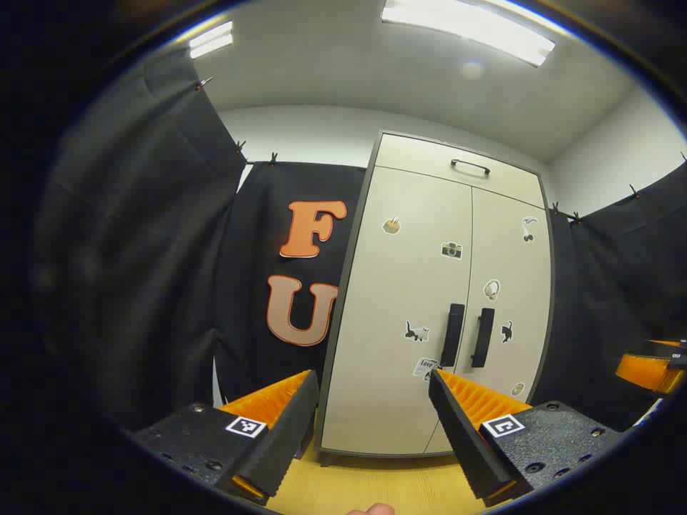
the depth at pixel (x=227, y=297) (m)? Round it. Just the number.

0.94

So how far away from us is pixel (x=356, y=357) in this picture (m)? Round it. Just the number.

0.41

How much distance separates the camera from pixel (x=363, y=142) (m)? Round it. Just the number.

1.76

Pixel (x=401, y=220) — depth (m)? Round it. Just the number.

0.48

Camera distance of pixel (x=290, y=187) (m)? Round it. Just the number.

1.10

